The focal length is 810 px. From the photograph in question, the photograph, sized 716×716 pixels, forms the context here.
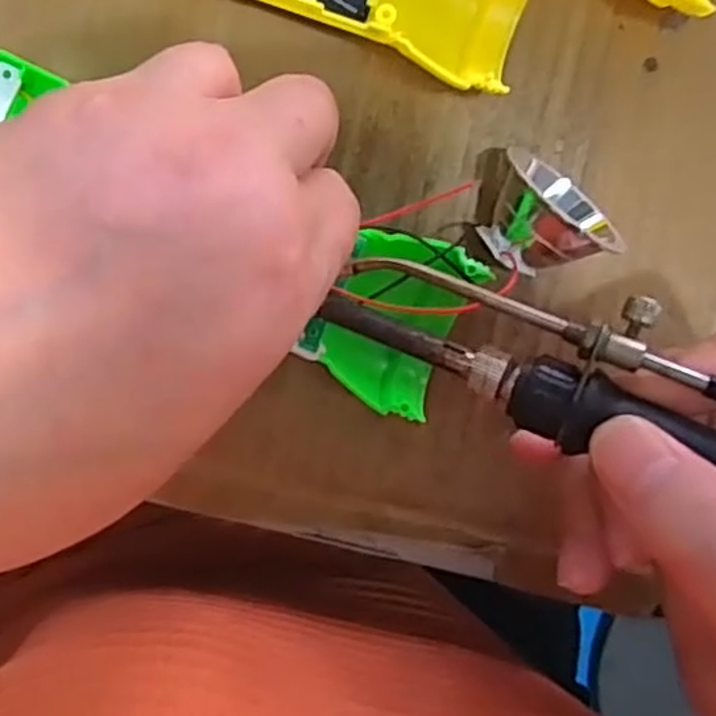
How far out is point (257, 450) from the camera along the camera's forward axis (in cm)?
26.3

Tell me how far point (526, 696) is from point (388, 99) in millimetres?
191

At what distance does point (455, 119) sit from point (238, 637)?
0.173 metres

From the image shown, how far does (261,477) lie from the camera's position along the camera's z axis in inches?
10.40

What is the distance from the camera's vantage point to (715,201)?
0.282 metres

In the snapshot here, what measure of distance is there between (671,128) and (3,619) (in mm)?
307

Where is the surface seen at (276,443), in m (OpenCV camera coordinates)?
(-0.027, 0.027, 0.266)

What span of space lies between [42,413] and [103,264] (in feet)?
0.087

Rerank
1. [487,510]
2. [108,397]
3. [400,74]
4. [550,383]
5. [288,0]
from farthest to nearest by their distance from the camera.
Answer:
[487,510], [400,74], [288,0], [550,383], [108,397]

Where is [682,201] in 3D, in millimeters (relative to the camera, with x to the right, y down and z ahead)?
(106, -53, 280)

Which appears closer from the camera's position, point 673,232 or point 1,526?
point 1,526

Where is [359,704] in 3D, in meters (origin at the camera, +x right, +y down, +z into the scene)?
(-0.001, 0.094, 0.239)

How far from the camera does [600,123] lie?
27.1 centimetres

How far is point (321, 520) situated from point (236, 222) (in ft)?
0.517

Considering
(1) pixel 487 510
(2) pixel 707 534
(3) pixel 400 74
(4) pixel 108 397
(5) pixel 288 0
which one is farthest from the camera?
(1) pixel 487 510

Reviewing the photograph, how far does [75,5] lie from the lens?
235 millimetres

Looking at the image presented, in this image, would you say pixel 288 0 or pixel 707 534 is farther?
pixel 288 0

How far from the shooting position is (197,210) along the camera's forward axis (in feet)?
0.446

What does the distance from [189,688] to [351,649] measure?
0.066m

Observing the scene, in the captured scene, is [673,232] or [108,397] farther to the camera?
[673,232]

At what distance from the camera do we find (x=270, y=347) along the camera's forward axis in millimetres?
151

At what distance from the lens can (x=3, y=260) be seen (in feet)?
0.426

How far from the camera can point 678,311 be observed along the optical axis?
284 millimetres
